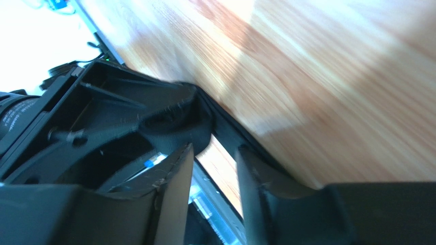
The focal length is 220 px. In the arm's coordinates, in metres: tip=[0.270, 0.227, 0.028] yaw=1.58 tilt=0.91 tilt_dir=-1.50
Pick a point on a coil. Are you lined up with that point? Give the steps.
Coil: at (177, 125)
Going straight down, the gripper lands at: (232, 134)
Error right in the image ≈ -0.027 m
Error up in the image ≈ 0.005 m
Image right, in the arm's axes = (cos(yaw), sin(yaw)) = (cos(1.58), sin(1.58)) = (-0.009, 1.000)
Image up, in the arm's axes = (-sin(yaw), cos(yaw)) = (-1.000, -0.009)
Move = error right · image right + error up · image up = -0.027 · (-0.009, 1.000) + 0.005 · (-1.000, -0.009) = (-0.005, -0.027) m
New position = tip + move = (0.270, 0.227) + (-0.005, -0.027) = (0.265, 0.200) m
Length of the move = √((-0.005)² + (-0.027)²) = 0.027 m
Lined up (within 0.02 m)? 0.027 ≥ 0.02, so no
